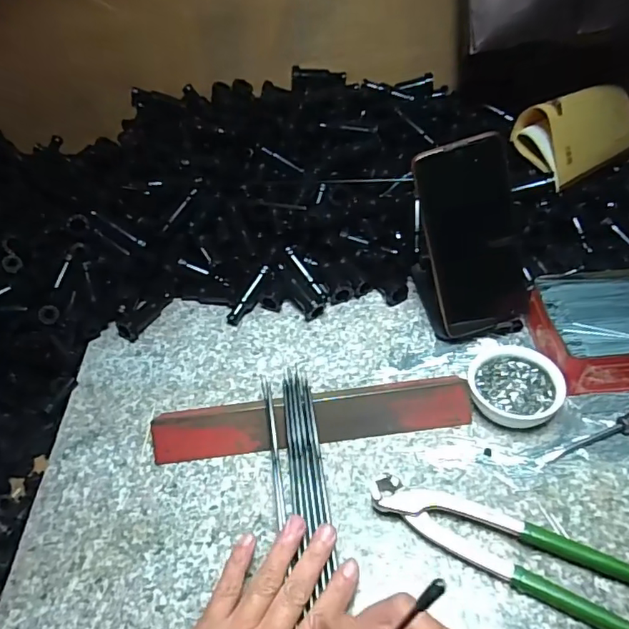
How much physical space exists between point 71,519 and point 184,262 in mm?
268

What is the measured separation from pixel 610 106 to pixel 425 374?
0.41 meters

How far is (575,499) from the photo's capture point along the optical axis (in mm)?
372

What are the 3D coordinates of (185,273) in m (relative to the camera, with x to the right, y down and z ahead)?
(-0.139, -0.044, 0.552)

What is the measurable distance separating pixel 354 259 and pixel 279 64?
276mm

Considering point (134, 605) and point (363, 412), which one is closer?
point (134, 605)

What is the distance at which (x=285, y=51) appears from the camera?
623mm

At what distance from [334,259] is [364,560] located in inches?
11.83

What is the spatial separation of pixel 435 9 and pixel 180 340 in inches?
18.71

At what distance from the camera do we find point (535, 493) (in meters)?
0.38

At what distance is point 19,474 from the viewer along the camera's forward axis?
17.78 inches

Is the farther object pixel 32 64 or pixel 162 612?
pixel 32 64

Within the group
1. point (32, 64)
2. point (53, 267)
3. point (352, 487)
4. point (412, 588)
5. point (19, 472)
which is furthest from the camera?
point (32, 64)

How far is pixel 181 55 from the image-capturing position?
624mm

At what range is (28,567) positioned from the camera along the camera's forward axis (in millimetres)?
373

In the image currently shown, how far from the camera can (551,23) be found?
505 mm

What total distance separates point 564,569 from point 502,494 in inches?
2.35

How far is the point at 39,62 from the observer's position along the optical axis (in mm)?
632

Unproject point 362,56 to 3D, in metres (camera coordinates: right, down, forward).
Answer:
(0.059, -0.316, 0.626)

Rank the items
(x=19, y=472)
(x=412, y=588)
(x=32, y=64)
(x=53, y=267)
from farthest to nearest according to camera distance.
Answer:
(x=32, y=64) → (x=53, y=267) → (x=19, y=472) → (x=412, y=588)

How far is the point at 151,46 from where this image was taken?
61.6 centimetres

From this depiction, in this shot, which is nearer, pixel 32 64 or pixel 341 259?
pixel 341 259

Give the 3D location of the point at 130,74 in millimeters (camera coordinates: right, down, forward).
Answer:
(-228, -297, 633)
